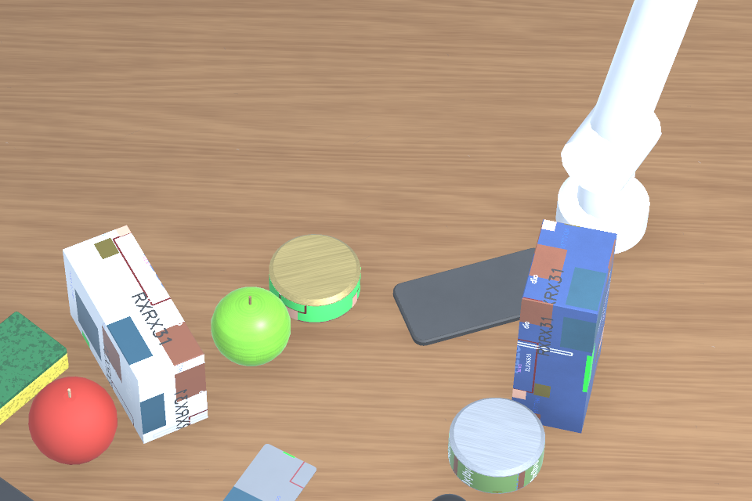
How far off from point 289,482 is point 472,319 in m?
0.243

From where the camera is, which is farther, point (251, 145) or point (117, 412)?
point (251, 145)

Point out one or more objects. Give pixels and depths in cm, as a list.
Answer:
- can (496, 445): 226.4 cm
- box (135, 333): 225.7 cm

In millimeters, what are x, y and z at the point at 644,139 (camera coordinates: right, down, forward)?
(246, -102, 2367)

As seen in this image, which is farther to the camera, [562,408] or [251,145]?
[251,145]

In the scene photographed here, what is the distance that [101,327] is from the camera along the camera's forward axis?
7.498 ft

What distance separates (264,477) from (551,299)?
0.308m

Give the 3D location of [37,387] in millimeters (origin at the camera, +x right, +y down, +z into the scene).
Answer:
(-305, 124, 2326)

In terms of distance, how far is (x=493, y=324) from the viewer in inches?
93.91

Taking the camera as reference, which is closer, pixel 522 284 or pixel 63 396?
pixel 63 396

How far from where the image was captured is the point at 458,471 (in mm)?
2272

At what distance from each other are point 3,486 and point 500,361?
46.5 cm

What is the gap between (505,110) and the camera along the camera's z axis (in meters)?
2.561

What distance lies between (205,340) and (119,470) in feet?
0.531

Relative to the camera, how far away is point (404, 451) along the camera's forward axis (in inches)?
90.59

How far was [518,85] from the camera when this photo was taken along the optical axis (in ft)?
8.474

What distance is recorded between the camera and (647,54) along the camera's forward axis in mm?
2237

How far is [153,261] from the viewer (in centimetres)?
243.3
